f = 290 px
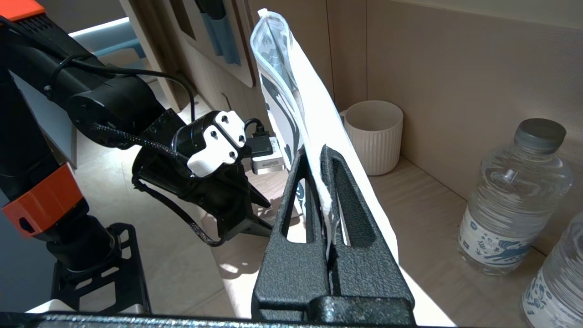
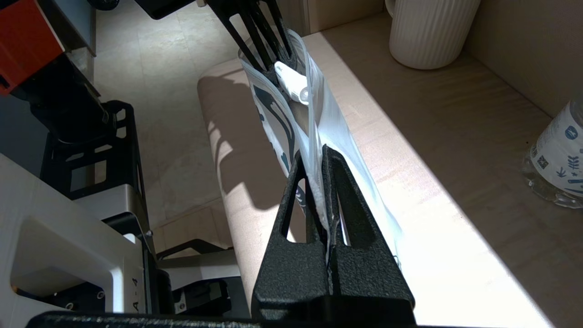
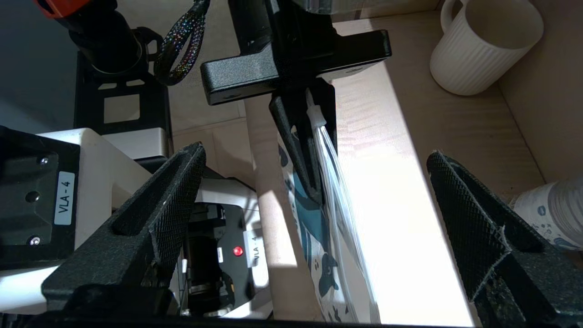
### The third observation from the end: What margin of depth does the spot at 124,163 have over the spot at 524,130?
1897 millimetres

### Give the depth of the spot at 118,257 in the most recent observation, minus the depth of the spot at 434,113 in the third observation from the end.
-353 millimetres

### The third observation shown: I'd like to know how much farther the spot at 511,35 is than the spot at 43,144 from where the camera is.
141 millimetres

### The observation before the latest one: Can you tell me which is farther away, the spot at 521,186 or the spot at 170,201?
The spot at 170,201

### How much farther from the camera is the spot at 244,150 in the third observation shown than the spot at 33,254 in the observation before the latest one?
960 millimetres

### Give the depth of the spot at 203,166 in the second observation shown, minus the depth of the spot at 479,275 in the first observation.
1005 millimetres

